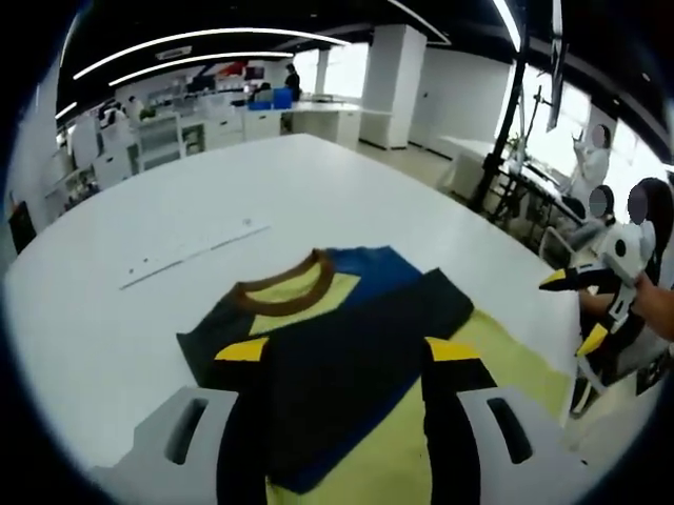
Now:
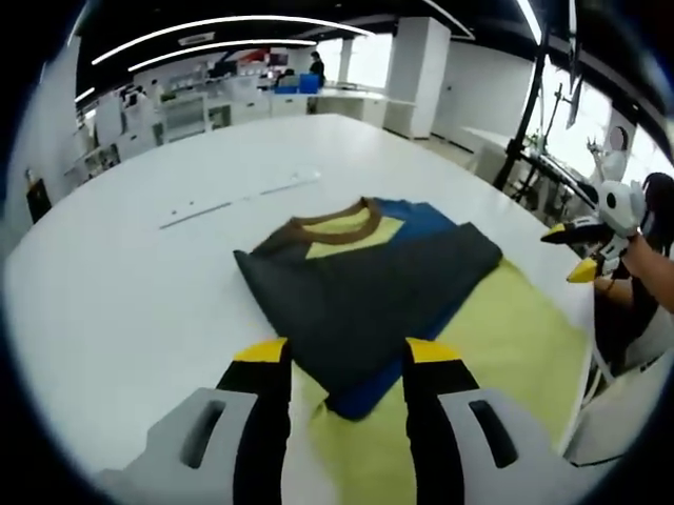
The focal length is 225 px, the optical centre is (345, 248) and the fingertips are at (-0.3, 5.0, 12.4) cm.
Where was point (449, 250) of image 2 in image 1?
[412, 308]
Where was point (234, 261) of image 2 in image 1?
[177, 344]
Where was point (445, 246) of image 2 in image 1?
[408, 304]
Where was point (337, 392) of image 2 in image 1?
[285, 472]
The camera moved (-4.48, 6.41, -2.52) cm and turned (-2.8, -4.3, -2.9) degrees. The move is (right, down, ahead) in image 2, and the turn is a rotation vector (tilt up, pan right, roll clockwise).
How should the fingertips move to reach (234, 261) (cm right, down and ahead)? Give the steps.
In image 1: (177, 344)
Lens distortion: too large to triangulate
Estimated depth ≈ 23.3 cm
Right of the camera ≈ -12.7 cm
Down from the camera ≈ 1.4 cm
Offset = (right, down, depth) - fingertips = (-12.7, 1.4, 23.3) - (-0.3, 5.0, 12.4) = (-12.4, -3.6, 10.9) cm
Between the fingers? no
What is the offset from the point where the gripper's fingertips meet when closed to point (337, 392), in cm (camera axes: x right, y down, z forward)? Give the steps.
In image 1: (285, 472)
Lens distortion: too large to triangulate
Estimated depth ≈ 14.0 cm
Right of the camera ≈ -0.6 cm
Down from the camera ≈ 10.6 cm
Offset = (right, down, depth) - fingertips = (-0.6, 10.6, 14.0) - (-0.3, 5.0, 12.4) = (-0.3, 5.6, 1.6) cm
Between the fingers? no
